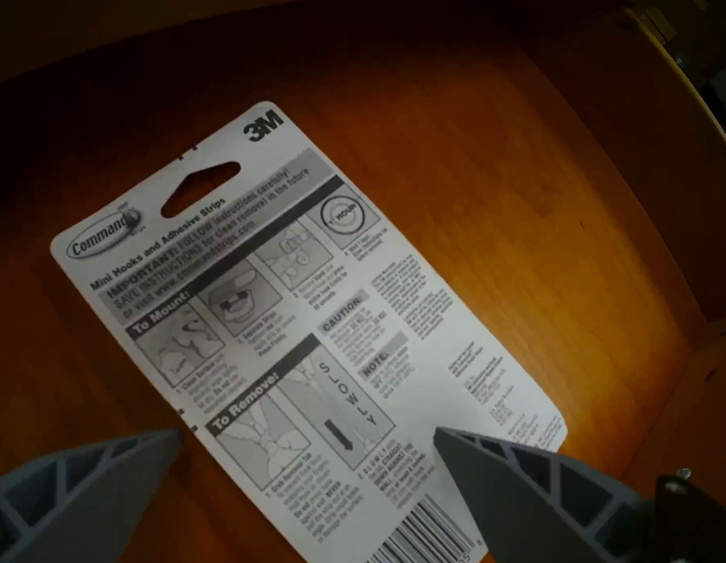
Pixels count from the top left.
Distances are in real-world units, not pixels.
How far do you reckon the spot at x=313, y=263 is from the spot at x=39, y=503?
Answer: 10.9 centimetres or so.
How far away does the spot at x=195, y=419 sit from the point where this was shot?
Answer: Roughly 11.5 centimetres from the viewpoint.
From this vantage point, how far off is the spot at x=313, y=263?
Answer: About 14.3 centimetres.
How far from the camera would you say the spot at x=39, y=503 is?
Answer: Roughly 5.6 centimetres.
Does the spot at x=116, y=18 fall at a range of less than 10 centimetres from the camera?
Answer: yes
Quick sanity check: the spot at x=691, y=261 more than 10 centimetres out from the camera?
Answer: yes
